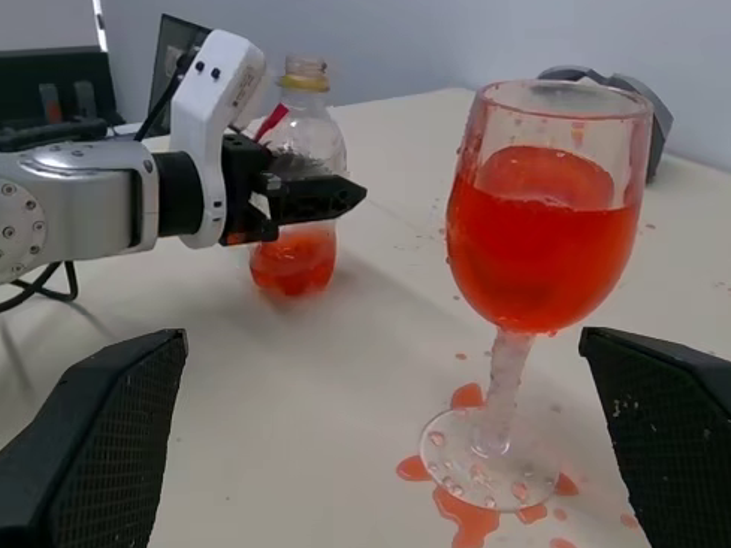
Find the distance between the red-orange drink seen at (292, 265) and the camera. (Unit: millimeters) ~385 mm
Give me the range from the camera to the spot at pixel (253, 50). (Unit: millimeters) ~307 mm
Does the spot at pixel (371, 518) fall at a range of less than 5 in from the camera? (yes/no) No
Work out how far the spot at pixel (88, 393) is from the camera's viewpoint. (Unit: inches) ~2.7 in
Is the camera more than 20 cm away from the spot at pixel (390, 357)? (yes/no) Yes
